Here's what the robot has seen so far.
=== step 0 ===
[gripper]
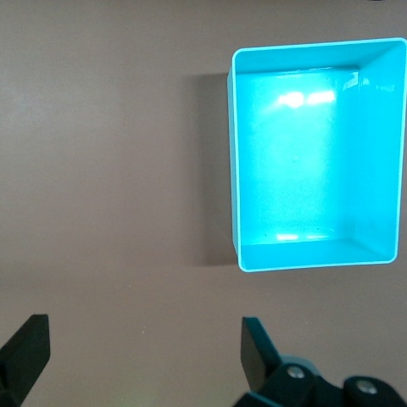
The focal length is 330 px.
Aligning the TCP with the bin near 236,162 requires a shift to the right.
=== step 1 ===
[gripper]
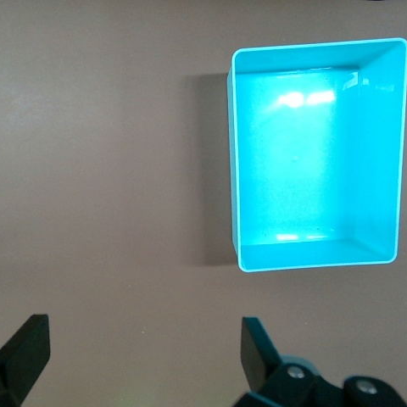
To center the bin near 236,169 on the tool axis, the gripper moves 4.6 inches to the right and 2.9 inches up.
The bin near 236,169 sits 20.2 inches from the camera.
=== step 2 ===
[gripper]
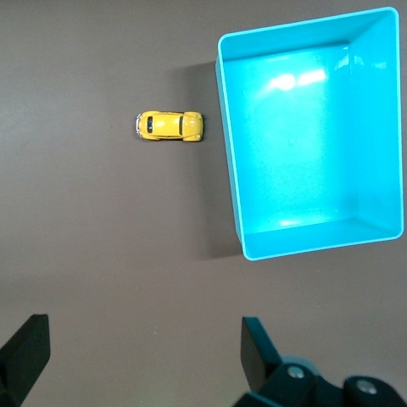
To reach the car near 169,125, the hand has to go right.
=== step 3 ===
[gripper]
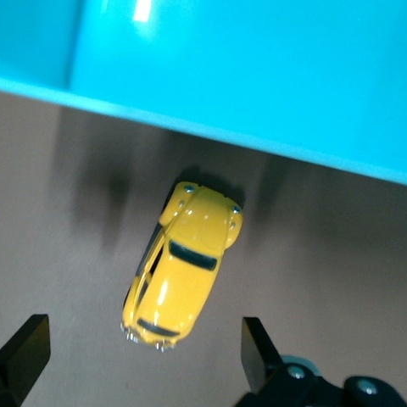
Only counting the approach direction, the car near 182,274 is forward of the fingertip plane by 1.1 inches.
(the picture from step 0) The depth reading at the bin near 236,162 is 20.0 inches.
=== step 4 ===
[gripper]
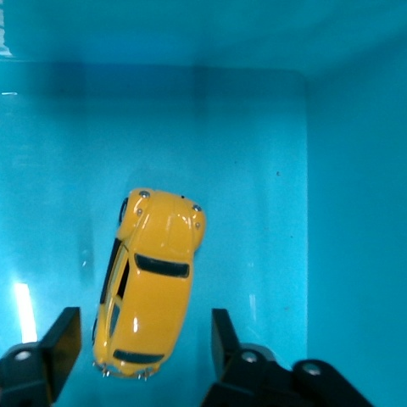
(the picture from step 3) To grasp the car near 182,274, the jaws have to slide right.
